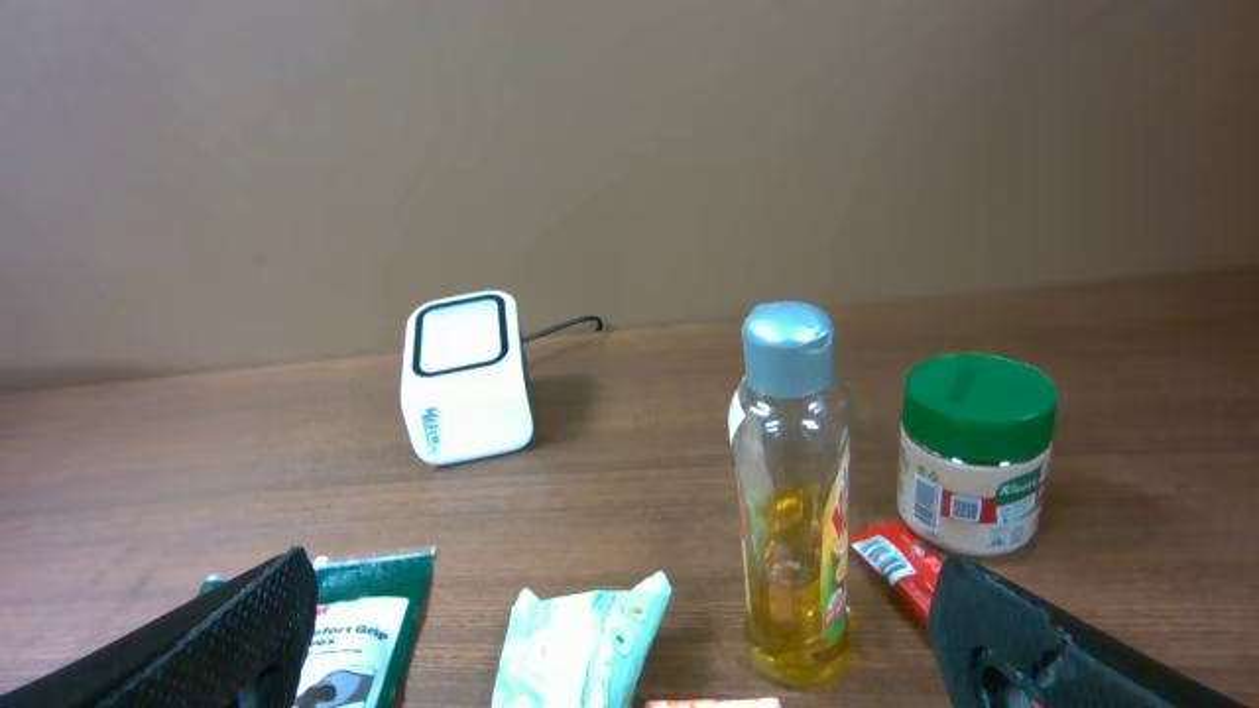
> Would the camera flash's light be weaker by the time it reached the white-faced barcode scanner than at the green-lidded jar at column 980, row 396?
yes
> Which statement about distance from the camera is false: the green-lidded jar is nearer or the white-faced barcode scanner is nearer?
the white-faced barcode scanner is nearer
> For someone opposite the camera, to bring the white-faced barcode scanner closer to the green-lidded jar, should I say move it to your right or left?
left
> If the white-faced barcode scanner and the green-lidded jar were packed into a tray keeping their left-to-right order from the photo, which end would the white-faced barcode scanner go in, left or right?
left
